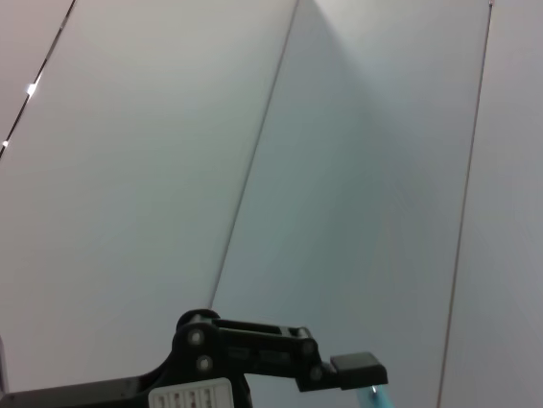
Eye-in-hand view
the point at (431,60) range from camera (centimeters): 80.0
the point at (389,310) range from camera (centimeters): 67.1
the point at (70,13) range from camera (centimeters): 87.1
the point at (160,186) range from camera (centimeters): 90.0
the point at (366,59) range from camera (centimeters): 89.8
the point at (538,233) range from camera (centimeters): 58.7
